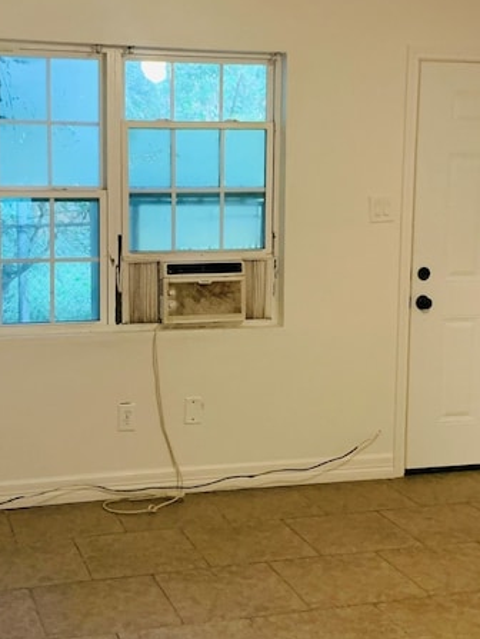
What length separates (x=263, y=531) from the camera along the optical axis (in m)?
4.02

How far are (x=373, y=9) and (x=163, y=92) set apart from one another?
1049 mm

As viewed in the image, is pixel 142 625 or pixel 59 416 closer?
pixel 142 625

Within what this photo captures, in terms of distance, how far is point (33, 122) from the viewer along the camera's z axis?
4.11 meters

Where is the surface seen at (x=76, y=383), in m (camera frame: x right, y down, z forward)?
(-0.72, 0.28, 4.25)

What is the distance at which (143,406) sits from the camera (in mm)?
4363

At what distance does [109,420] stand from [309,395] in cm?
96

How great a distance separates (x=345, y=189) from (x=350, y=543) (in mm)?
1621

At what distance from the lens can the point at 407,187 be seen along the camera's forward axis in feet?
15.2

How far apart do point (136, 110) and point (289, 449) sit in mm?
1719

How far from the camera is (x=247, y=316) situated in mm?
4512

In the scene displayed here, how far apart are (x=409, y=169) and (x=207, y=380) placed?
138 centimetres

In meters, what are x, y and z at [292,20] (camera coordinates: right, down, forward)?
(0.23, -1.34, 4.35)

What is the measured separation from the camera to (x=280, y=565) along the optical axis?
3.67 meters

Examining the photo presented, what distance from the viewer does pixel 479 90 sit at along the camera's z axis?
15.4 ft

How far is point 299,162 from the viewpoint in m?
4.45

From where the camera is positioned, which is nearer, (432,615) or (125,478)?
(432,615)

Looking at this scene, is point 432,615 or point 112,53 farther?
point 112,53

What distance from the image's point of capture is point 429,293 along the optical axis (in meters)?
4.75

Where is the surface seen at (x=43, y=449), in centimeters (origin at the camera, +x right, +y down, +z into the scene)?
(-86, 57, 423)

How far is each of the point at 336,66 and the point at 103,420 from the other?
1.92 metres
